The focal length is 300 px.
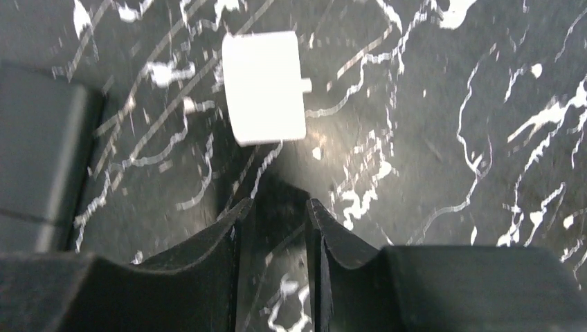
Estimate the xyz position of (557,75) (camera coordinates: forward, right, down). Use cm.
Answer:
(16.0, 14.2, -5.1)

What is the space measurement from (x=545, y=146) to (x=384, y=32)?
0.367ft

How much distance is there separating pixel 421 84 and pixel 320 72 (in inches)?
2.07

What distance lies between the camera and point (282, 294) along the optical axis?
162 millimetres

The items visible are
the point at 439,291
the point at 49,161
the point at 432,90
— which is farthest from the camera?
the point at 432,90

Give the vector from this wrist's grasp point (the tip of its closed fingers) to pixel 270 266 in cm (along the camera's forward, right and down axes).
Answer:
(1.0, -0.5, 3.4)

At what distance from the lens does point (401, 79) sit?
15.1 centimetres

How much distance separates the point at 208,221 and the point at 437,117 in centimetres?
13.0

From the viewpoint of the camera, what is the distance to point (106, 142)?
0.463ft

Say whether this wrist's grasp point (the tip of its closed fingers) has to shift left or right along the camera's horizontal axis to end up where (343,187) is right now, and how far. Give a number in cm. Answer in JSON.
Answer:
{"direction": "right", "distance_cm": 3.4}

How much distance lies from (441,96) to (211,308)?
5.77 inches

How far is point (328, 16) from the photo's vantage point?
0.143 m

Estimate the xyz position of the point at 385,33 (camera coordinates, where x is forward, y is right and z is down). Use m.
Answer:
(0.147, 0.045, -0.067)

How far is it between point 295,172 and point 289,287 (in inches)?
2.48

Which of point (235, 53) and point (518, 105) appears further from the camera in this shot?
point (518, 105)

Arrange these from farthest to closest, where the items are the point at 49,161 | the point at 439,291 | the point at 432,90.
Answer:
the point at 432,90 > the point at 49,161 > the point at 439,291

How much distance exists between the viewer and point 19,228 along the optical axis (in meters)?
0.129

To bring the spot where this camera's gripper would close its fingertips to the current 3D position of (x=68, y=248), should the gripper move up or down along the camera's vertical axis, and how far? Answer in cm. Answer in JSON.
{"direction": "down", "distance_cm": 2.2}

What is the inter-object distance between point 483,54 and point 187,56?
0.149m

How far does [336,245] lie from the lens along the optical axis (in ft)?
0.276

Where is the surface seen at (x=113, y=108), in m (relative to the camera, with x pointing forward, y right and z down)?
(0.139, -0.085, -0.028)

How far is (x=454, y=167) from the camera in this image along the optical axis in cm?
16.2

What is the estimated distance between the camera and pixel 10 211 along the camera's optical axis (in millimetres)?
128

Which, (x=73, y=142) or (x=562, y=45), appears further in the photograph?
(x=562, y=45)

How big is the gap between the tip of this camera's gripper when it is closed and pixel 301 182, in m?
0.017

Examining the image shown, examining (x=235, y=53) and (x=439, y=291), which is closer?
(x=439, y=291)

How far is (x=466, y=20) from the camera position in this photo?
0.151m
